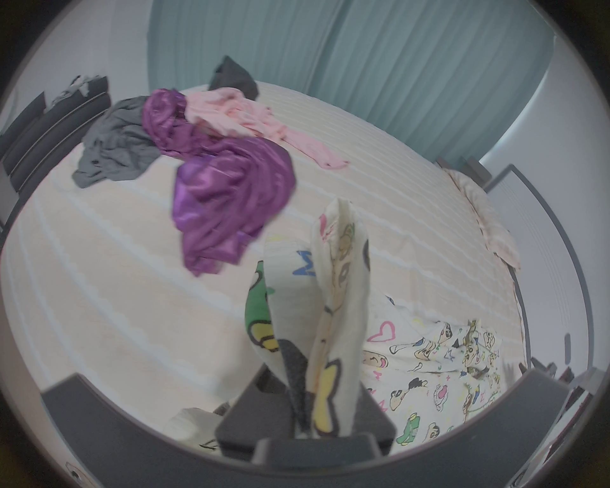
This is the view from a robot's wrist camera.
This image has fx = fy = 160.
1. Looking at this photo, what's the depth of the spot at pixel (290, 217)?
It's about 23.9 centimetres away.
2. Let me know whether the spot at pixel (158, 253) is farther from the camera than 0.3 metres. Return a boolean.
false
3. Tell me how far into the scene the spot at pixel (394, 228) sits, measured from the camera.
30.3 centimetres, roughly.
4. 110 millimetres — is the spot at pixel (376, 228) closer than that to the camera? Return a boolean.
false
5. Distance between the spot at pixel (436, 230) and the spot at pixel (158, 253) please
Roughly 56.7 centimetres.
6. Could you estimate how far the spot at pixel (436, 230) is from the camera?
About 36.7 centimetres from the camera.
